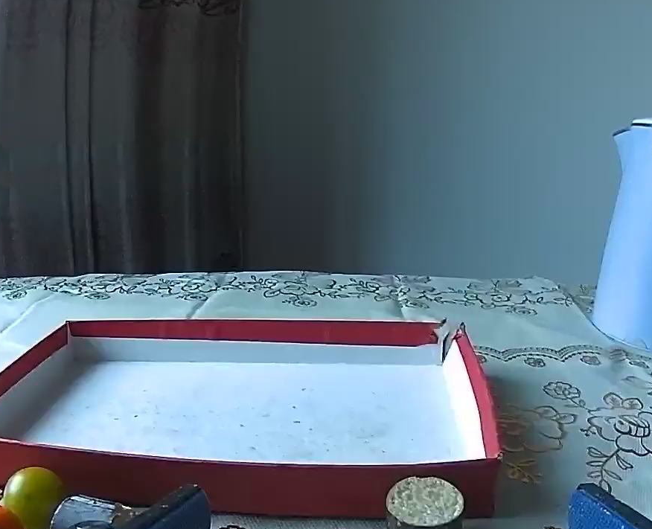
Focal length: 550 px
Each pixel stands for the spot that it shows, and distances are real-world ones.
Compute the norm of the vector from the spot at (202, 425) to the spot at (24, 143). Around 753 mm, point to point.
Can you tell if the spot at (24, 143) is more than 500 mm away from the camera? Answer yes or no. yes
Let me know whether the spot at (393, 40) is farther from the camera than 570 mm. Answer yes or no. yes
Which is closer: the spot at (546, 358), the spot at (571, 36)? The spot at (546, 358), I think.
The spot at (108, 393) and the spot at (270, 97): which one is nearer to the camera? The spot at (108, 393), I think.
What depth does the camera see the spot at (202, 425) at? Estimated at 335 mm.
